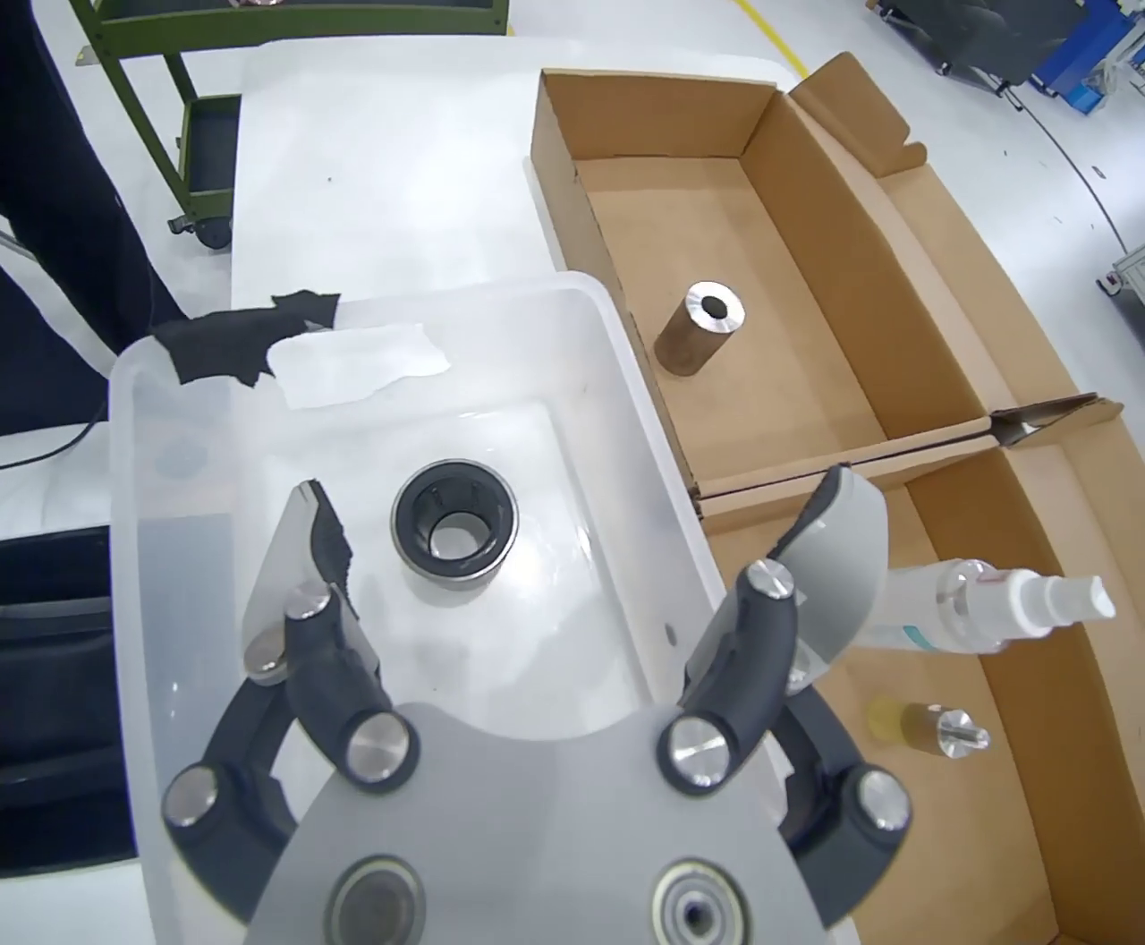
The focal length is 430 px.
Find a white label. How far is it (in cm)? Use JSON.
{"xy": [360, 362], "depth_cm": 19.5}
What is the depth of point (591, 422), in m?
0.22
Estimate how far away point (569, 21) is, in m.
1.73
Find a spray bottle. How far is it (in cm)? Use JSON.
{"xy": [985, 602], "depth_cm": 15.3}
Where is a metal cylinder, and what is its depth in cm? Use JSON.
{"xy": [699, 327], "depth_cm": 25.4}
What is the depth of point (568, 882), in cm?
4.6
